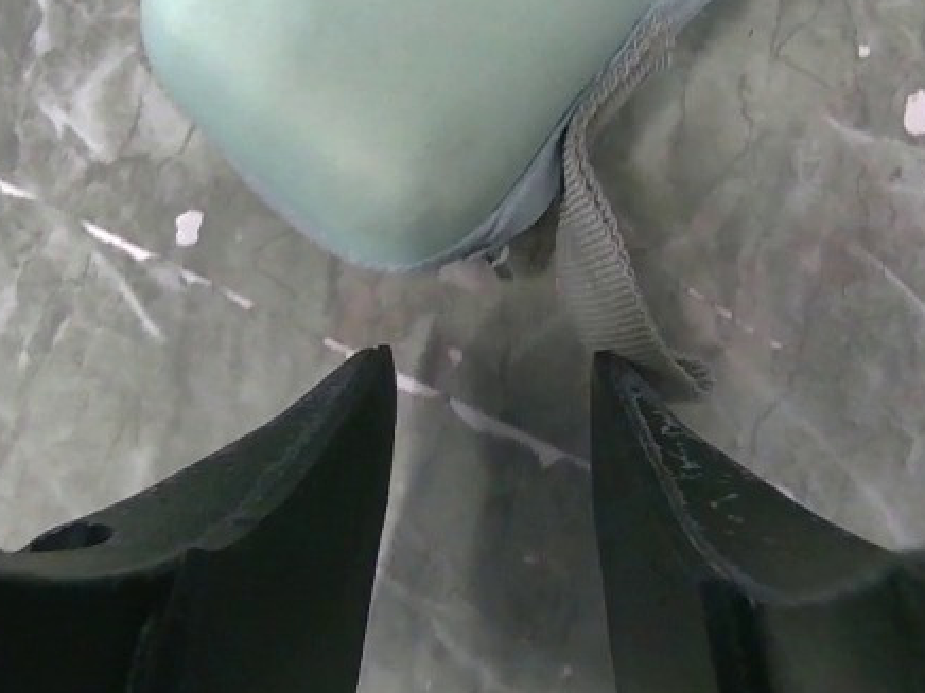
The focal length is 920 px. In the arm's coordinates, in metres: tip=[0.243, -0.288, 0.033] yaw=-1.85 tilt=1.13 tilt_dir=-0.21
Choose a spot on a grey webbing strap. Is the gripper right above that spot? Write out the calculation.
Grey webbing strap: pixel (595, 276)
Where the gripper would land: (510, 387)
Offset right in the picture ≈ 0.016 m
Offset up in the picture ≈ 0.017 m
Picture right, in the arm's axes = (cos(yaw), sin(yaw)) = (cos(-1.85), sin(-1.85)) = (-0.276, -0.961)
Picture up, in the arm's axes = (-sin(yaw), cos(yaw)) = (0.961, -0.276)
Move = offset right * picture right + offset up * picture up = 0.016 * (-0.276, -0.961) + 0.017 * (0.961, -0.276) = (0.012, -0.020) m
New position = tip + move = (0.243, -0.288) + (0.012, -0.020) = (0.255, -0.308) m
Distance to move = sqrt(0.012^2 + (-0.020)^2) = 0.023 m
Lined up (within 0.02 m)? 0.023 >= 0.02, so no
